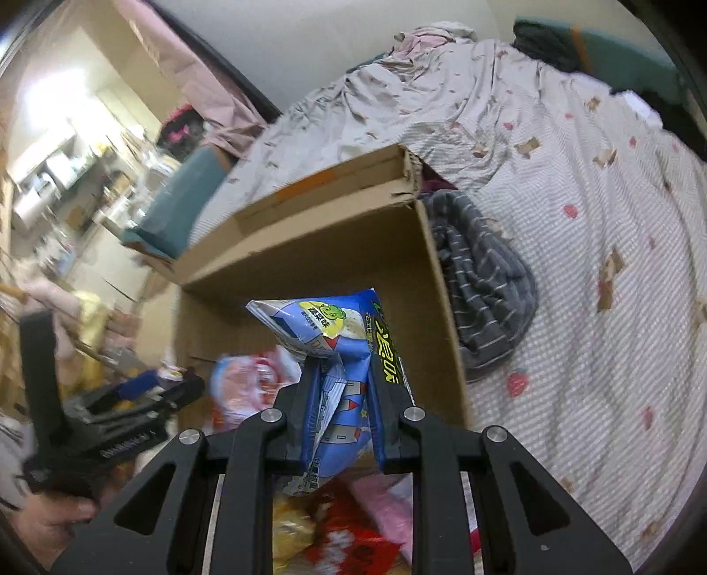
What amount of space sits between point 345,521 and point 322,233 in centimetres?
23.4

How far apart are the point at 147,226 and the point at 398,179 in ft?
1.70

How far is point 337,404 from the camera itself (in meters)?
0.10

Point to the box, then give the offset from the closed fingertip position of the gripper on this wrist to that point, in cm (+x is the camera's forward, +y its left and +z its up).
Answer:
(309,266), offset (14.3, 3.4, 6.5)

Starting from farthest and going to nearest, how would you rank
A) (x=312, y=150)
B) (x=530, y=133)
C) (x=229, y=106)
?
(x=229, y=106)
(x=312, y=150)
(x=530, y=133)

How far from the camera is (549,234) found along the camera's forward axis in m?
0.23

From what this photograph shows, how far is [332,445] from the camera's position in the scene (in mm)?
96

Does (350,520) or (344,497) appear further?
(344,497)

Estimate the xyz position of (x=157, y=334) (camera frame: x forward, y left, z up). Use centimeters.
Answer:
(159.0, 130.7, -28.2)

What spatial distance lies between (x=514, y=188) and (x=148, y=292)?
2811mm

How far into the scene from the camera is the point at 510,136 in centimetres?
35.2

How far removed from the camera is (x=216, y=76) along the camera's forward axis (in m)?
0.73

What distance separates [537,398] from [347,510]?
0.18 metres

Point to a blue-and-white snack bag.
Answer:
(340, 336)

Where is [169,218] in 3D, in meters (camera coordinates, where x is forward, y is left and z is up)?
(0.531, 0.406, 0.178)

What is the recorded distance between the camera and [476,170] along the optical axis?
1.187 ft

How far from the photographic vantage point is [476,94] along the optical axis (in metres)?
0.48

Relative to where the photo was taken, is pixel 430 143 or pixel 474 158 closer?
pixel 474 158

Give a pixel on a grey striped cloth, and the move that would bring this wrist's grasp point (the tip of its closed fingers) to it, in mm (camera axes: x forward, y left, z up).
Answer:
(481,288), offset (99, -126, 42)

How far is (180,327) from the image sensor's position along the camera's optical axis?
0.27 metres
